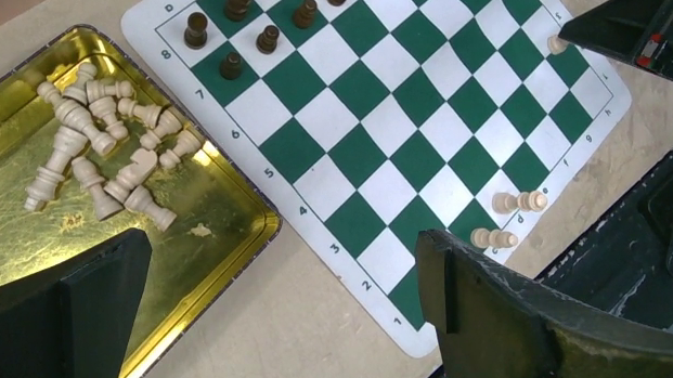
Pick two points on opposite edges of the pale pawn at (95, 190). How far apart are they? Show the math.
True size ≈ 4.2 cm
Opposite edges: (75, 158), (111, 215)
Size in pixels = sqrt((111 - 75)^2 + (215 - 158)^2) = 67 px
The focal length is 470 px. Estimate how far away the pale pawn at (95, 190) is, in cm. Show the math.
Depth = focal length * true size / size in pixels = 470 * 4.2 / 67 = 29.5 cm
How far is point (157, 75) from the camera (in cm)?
32.5
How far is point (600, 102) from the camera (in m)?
0.435
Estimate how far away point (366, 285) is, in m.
0.346
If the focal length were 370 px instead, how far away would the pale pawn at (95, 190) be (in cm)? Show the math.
Depth = focal length * true size / size in pixels = 370 * 4.2 / 67 = 23.2 cm
